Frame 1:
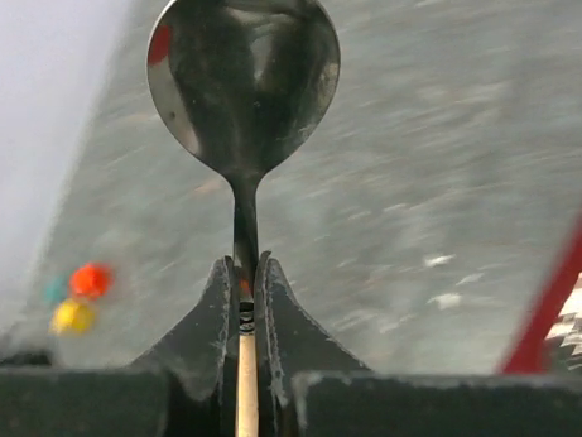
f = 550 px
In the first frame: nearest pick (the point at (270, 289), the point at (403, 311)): point at (270, 289)
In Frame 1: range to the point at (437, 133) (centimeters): 35.1
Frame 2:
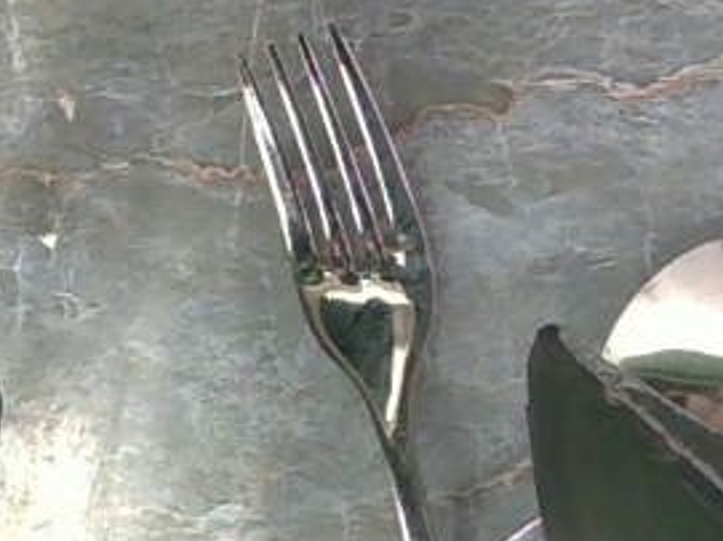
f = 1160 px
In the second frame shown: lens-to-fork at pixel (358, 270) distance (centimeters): 19.2
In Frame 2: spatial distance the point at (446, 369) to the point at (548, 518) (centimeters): 5.3
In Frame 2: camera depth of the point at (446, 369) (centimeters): 19.3
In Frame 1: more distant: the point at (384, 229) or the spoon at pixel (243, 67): point at (384, 229)
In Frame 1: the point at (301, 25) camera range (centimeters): 12.6
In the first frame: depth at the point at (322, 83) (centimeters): 13.0
